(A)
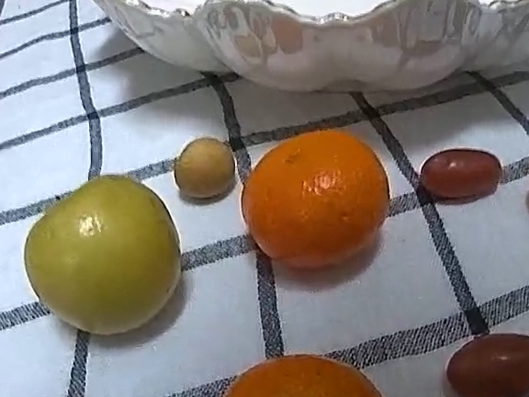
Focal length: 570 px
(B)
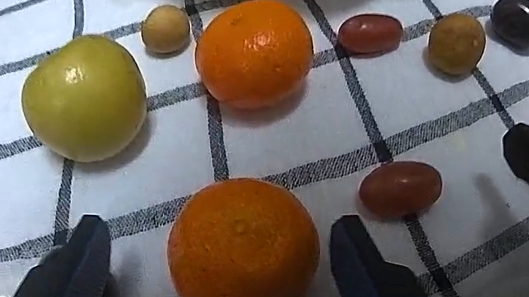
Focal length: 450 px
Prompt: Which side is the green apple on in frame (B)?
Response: left

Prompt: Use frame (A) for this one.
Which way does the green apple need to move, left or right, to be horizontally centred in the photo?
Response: right

